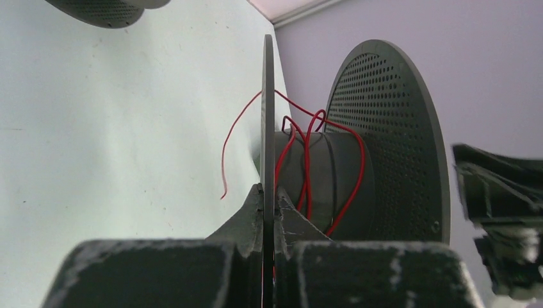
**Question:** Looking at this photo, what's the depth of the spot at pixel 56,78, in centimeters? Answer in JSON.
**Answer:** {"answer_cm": 27.9}

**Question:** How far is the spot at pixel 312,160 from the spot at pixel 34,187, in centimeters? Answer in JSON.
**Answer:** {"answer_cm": 25.2}

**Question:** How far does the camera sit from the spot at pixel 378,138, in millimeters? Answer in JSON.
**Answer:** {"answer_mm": 148}

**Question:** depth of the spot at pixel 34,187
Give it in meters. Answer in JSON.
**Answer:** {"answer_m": 0.245}

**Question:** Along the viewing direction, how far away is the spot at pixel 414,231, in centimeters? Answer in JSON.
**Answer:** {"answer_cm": 11.4}

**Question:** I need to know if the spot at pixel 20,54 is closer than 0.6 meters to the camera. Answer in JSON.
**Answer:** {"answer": true}

